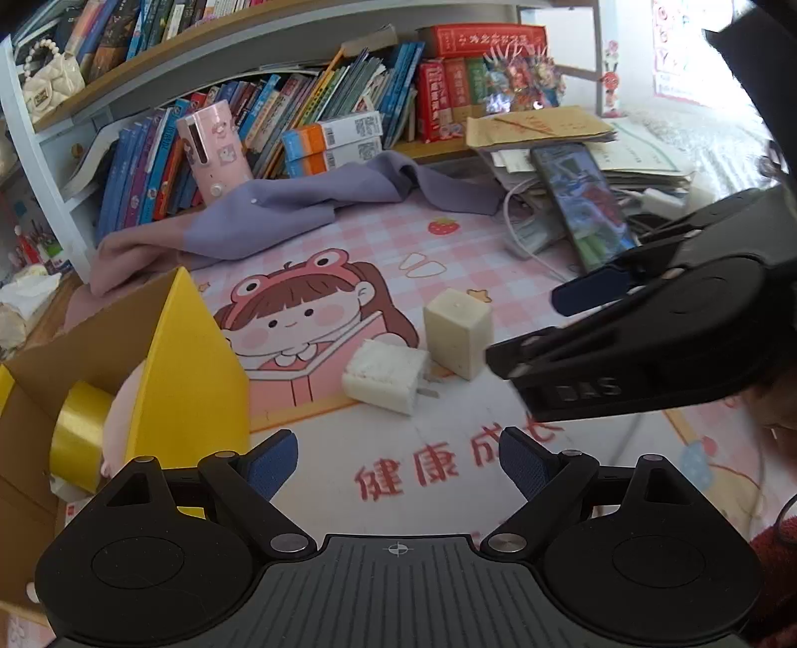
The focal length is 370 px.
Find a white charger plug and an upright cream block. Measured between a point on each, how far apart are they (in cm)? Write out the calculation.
White charger plug: pixel (386, 374), depth ≈ 24.7 cm
Upright cream block: pixel (459, 338), depth ≈ 24.2 cm
Difference in the image plane ≈ 5.3 cm
Depth difference = 24.7 − 24.2 = 0.5 cm
Total distance = √(difference in the image plane² + depth difference²) = √(5.3² + 0.5²) = 5.3 cm
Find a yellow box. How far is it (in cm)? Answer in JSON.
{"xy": [165, 369], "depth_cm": 16.1}
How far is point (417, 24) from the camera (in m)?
0.510
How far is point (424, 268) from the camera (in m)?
0.370
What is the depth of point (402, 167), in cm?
45.7
